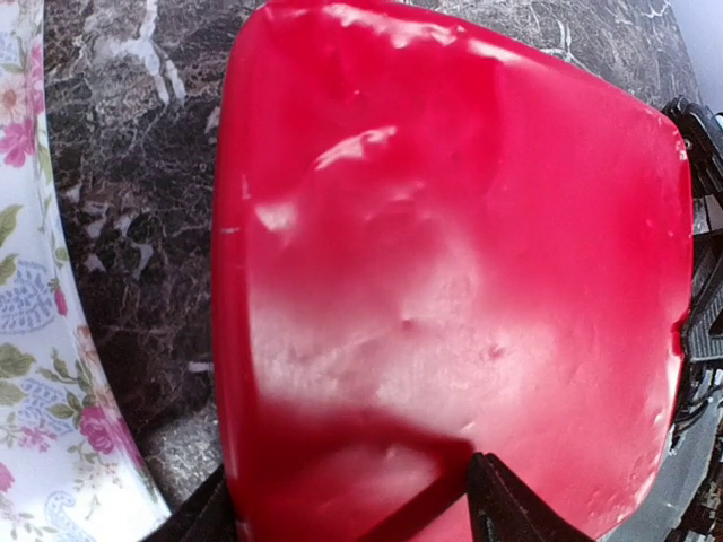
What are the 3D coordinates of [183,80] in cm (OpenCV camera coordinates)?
(-5.6, -6.4, 11.0)

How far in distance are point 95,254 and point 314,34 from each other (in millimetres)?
91

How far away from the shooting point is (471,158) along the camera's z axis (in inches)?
3.34

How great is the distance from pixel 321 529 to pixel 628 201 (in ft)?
0.440

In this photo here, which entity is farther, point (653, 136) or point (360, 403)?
point (653, 136)

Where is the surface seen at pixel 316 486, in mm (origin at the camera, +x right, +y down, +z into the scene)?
(-7, 45, 74)

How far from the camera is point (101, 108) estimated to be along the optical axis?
0.099m

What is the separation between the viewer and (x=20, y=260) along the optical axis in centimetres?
8.9

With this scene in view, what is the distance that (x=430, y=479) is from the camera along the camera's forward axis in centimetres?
8.3

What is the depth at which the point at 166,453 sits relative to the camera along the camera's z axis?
115mm

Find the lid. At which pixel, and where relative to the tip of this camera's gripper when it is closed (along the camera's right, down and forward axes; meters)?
(452, 226), offset (0.019, -0.064, -0.011)

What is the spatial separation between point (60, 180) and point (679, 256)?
0.754 feet

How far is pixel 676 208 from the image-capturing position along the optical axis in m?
0.121

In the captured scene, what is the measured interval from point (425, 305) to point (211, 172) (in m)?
0.081

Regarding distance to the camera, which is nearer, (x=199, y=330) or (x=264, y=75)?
(x=264, y=75)

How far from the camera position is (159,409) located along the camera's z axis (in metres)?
0.114

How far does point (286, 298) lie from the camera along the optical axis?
0.070m

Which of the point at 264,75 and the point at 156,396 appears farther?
the point at 156,396
